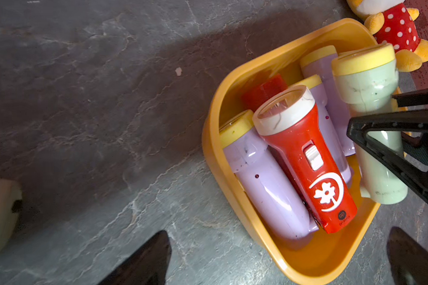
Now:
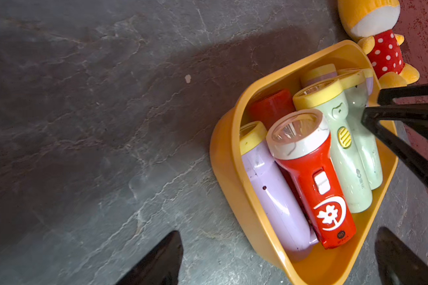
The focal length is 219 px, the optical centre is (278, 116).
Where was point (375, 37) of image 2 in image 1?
[384, 13]
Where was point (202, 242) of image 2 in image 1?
[198, 230]
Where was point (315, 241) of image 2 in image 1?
[316, 227]
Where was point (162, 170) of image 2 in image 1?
[155, 162]
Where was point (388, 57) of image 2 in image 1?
[400, 34]
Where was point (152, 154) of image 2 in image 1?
[144, 147]
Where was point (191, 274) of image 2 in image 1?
[188, 261]
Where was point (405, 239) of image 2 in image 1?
[427, 228]
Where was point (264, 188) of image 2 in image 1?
[256, 176]
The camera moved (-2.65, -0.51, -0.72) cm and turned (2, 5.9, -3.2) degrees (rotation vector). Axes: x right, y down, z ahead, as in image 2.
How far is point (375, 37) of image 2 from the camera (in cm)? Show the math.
In image 1: (384, 13)
Lens distortion: small, but non-square pixels can throw off triangulation
Depth: about 37.6 cm
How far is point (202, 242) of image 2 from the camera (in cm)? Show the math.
In image 1: (198, 230)
Lens distortion: small, but non-square pixels can throw off triangulation
Depth: about 17.2 cm
